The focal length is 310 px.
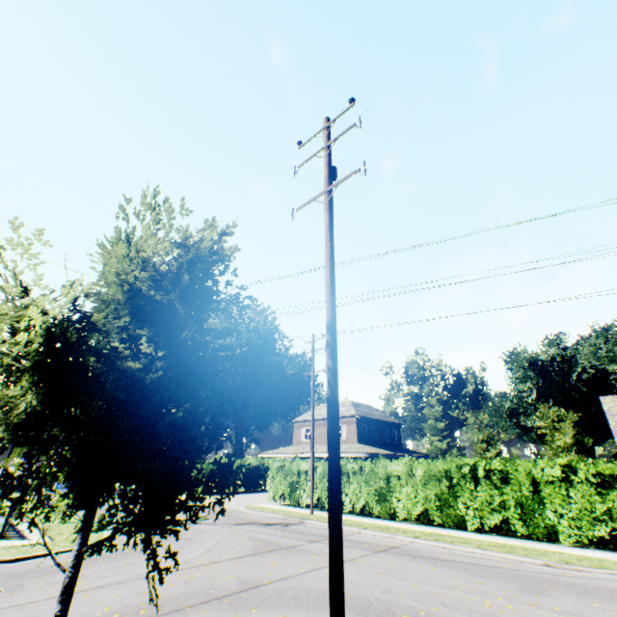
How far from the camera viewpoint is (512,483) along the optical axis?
575 inches

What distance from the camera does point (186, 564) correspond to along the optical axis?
31.9 feet

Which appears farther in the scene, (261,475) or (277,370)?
(277,370)

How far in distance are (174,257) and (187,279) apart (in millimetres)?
1388

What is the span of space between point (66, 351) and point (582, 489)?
1823 centimetres

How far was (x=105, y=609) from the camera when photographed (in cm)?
675

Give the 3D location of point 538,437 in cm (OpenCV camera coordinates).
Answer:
(3918, 2193, 5256)

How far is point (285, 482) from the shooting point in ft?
76.9

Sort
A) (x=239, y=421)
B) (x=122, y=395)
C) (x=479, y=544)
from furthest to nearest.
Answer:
(x=239, y=421) > (x=479, y=544) > (x=122, y=395)

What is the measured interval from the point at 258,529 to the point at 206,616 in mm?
9478

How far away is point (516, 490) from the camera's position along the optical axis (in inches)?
557

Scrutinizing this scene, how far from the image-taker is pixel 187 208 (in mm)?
4609

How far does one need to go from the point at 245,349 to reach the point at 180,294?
2178 inches

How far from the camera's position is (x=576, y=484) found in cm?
1273

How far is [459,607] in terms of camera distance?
279 inches

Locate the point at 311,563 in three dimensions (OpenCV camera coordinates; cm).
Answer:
(11, 828, 1002)

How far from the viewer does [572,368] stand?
53.9m

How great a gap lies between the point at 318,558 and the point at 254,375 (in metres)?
56.1

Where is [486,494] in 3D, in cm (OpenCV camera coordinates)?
(846, 883, 1467)

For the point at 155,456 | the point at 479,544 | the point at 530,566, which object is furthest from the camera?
the point at 479,544

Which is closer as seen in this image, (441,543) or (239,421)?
(441,543)

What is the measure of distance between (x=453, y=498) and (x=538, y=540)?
3504 millimetres

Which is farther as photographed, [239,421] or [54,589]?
[239,421]
